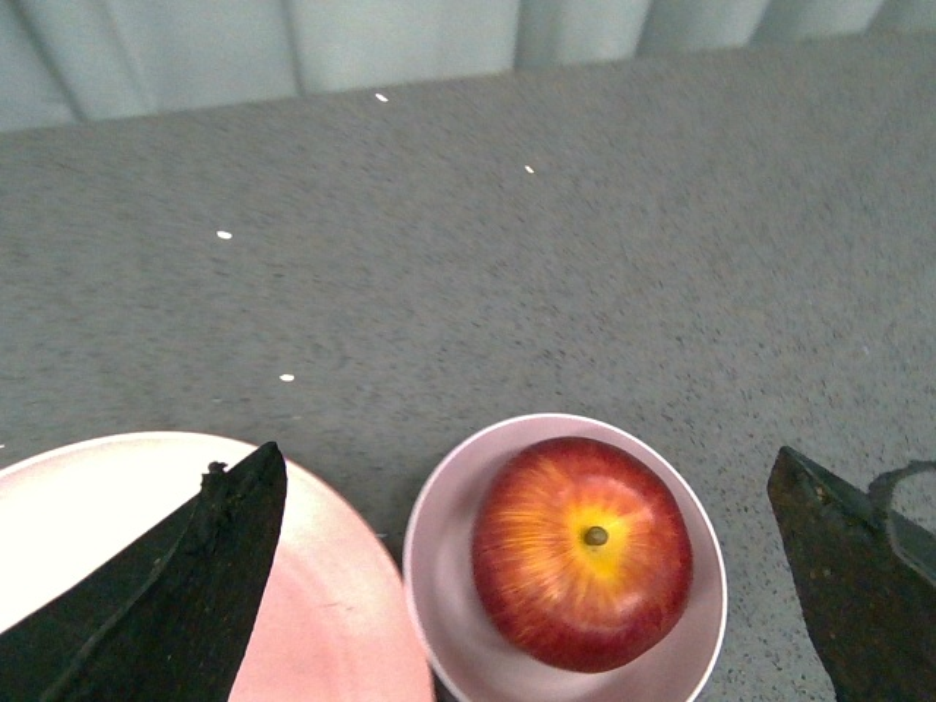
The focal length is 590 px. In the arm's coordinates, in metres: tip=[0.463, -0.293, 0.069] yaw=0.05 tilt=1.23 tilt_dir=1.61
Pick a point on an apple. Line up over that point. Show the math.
Apple: pixel (579, 540)
Where the gripper would land: (470, 664)
Offset right in the picture ≈ 0.032 m
Offset up in the picture ≈ 0.028 m
Picture right, in the arm's axes = (cos(yaw), sin(yaw)) = (cos(0.05), sin(0.05)) = (0.999, 0.050)
Picture up, in the arm's axes = (-sin(yaw), cos(yaw)) = (-0.050, 0.999)
Move = offset right × picture right + offset up × picture up = 0.032 × (0.999, 0.050) + 0.028 × (-0.050, 0.999) = (0.031, 0.030) m
Target = tip + move = (0.463, -0.293) + (0.031, 0.030) = (0.494, -0.263) m
Distance to move = √(0.031² + 0.030²) = 0.043 m
Lined up already (within 0.02 m)? 0.043 ≥ 0.02, so no
